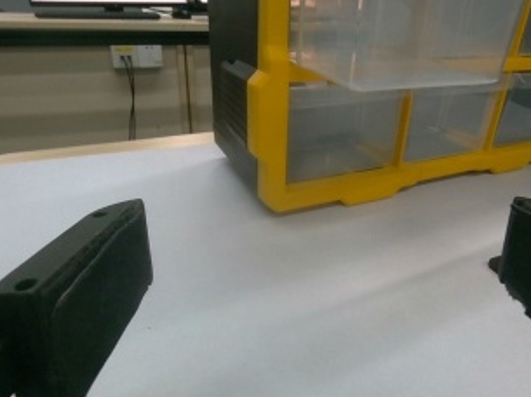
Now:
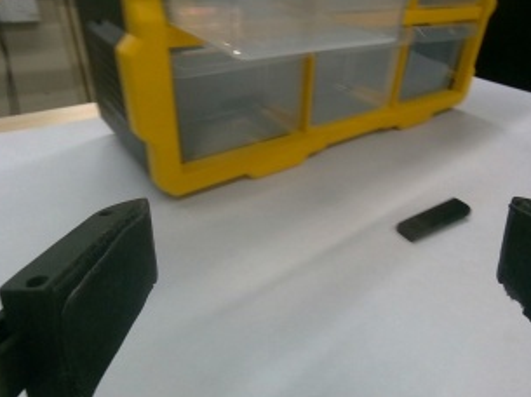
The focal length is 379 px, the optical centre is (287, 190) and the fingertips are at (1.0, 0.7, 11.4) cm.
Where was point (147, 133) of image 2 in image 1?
[261, 153]
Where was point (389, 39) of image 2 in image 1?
[490, 80]
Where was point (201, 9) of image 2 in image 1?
[321, 52]
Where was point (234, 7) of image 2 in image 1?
[355, 48]
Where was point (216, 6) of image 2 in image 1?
[335, 49]
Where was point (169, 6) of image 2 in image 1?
[294, 49]
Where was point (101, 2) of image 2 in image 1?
[237, 46]
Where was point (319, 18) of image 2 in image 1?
[422, 61]
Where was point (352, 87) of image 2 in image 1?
[445, 130]
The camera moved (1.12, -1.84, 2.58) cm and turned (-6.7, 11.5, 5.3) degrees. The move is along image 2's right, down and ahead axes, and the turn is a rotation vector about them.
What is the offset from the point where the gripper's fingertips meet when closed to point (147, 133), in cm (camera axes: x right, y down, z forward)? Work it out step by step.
Same point in image 1: (261, 153)
Lens distortion: small
With the camera's turn undone = (261, 153) rotated by (6.7, -11.5, -5.3) degrees = (176, 112)
Shift in x = 176 − 147 = 29 px
Pixels from centre = 176 − 287 = -111 px
Depth = (focal length × move right − pixels from centre × move ahead) / shift = (379 × 1.12 − (-111) × 2.58) / 29 = (424.48 − (-286.38)) / 29 = 710.86 / 29 = 24.5 cm
Right of the camera = (x − centre x) × depth / focal length = (147 − 287) × 24.5 / 379 = -9.1 cm
Down from the camera = (y − centre y) × depth / focal length = (133 − 190) × 24.5 / 379 = -3.7 cm
From the fingertips = (right, down, depth) − fingertips = (-9.1, -3.7, 24.5) − (1.0, 0.7, 11.4) = (-10.1, -4.4, 13.1) cm
If I closed now, would that point be between the fingertips? no
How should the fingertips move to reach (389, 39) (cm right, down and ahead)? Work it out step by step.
Same point in image 1: (490, 80)
Lens distortion: small
With the camera's turn undone = (490, 80) rotated by (6.7, -11.5, -5.3) degrees = (395, 27)
Shift in y = 27 − 39 = -12 px
Pixels from centre = 27 − 190 = -163 px
Depth = (focal length × move down − pixels from centre × move ahead) / shift = (379 × (-1.84) − (-163) × 2.58) / (-12) = (-697.36 − (-420.54)) / (-12) = -276.82 / (-12) = 23.1 cm
Right of the camera = (x − centre x) × depth / focal length = (389 − 287) × 23.1 / 379 = 6.2 cm
Down from the camera = (y − centre y) × depth / focal length = (39 − 190) × 23.1 / 379 = -9.2 cm
From the fingertips = (right, down, depth) − fingertips = (6.2, -9.2, 23.1) − (1.0, 0.7, 11.4) = (5.2, -9.9, 11.7) cm
If I closed now, would that point be between the fingertips? no
